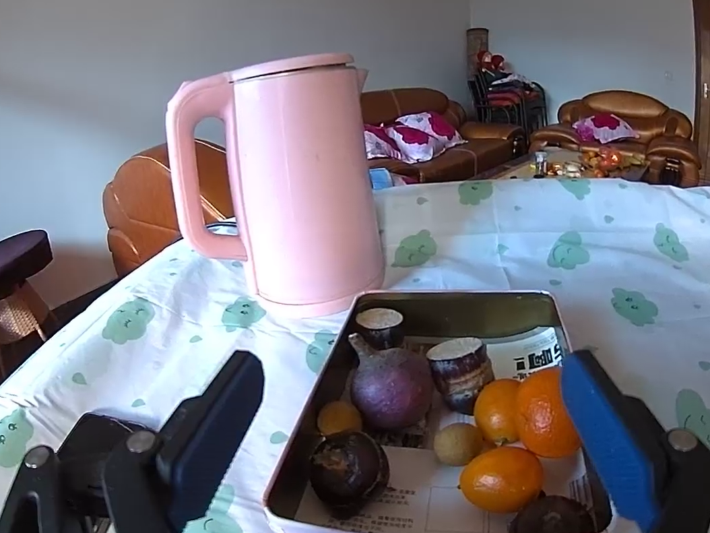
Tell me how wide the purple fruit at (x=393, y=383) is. I'd say 2in.
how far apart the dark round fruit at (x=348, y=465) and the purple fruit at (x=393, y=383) Around 2in, point to point.
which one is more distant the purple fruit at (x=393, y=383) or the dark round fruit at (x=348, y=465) The purple fruit is the more distant one.
